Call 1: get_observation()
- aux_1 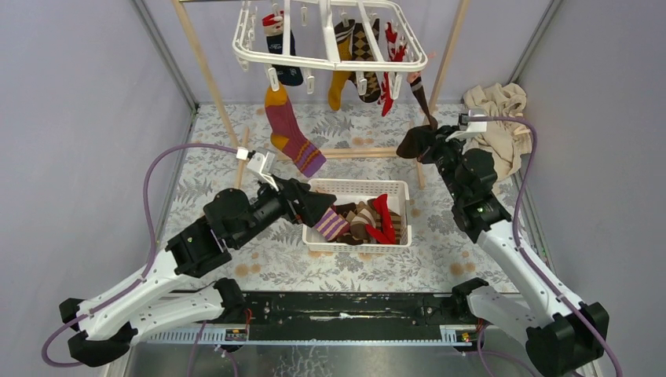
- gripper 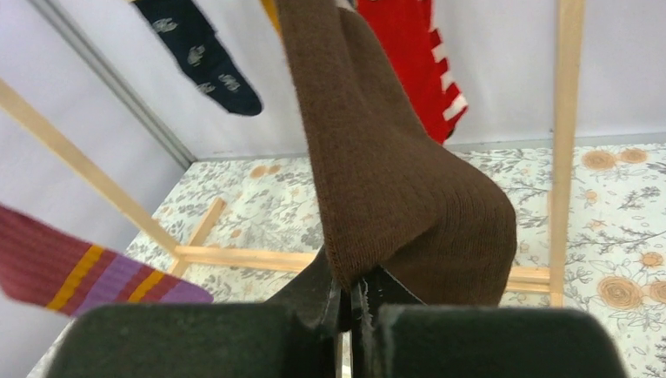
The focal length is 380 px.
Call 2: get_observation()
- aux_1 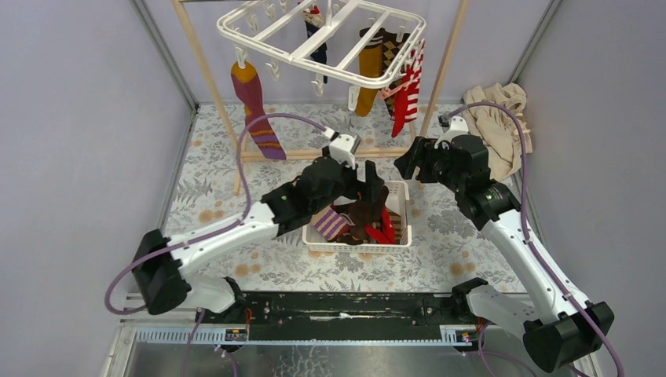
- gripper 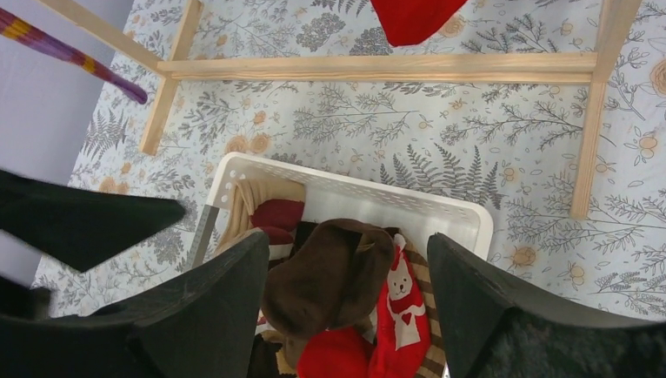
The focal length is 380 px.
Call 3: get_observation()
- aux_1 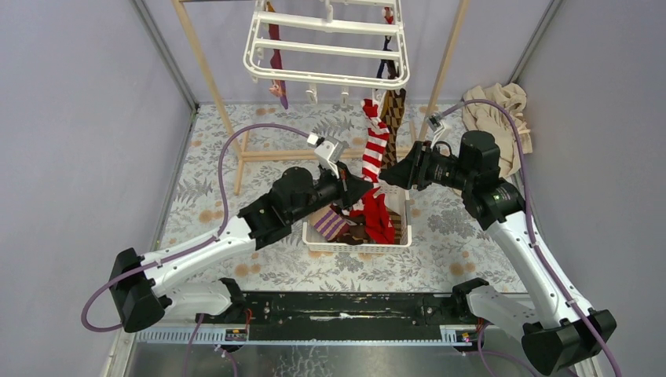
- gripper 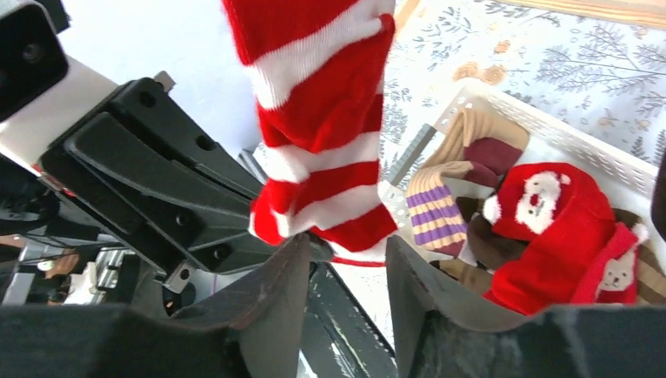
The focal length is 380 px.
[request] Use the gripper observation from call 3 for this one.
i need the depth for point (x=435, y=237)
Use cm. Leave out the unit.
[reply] 40.2
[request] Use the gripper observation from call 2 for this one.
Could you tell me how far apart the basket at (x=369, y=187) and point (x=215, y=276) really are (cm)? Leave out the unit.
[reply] 25.1
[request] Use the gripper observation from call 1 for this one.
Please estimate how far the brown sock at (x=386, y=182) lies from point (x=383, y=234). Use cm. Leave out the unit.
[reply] 1.6
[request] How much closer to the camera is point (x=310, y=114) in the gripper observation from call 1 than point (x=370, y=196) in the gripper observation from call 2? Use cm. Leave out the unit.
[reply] 28.5
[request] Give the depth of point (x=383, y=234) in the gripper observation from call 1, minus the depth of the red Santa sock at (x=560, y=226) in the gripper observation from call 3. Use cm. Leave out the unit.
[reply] -19.9
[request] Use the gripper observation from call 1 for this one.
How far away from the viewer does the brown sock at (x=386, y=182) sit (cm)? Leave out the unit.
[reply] 11.0
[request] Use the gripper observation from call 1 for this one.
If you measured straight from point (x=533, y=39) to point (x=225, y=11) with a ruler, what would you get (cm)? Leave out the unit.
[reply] 47.0
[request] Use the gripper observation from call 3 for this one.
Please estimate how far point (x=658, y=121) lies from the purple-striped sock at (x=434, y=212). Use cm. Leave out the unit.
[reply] 22.2
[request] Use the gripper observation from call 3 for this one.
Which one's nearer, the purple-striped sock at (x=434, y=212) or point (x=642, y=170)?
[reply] point (x=642, y=170)
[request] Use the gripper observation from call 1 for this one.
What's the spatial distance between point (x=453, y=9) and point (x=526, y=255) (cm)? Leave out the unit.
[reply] 33.1
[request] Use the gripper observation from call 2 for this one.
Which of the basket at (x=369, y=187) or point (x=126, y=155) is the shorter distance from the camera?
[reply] basket at (x=369, y=187)
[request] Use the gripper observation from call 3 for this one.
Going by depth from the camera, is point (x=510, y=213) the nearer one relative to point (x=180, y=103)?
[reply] Yep
